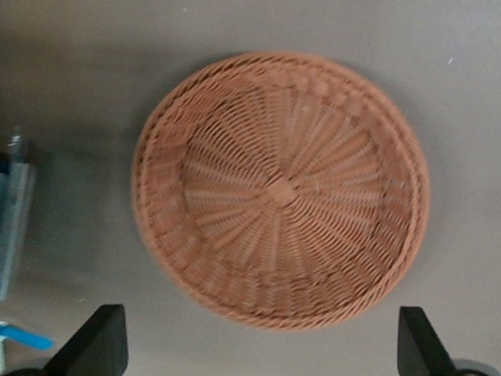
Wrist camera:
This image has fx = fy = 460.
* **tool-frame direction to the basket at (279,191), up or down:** down
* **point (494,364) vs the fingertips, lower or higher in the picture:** lower
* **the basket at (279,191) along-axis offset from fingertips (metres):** 0.326
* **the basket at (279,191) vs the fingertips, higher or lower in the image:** higher
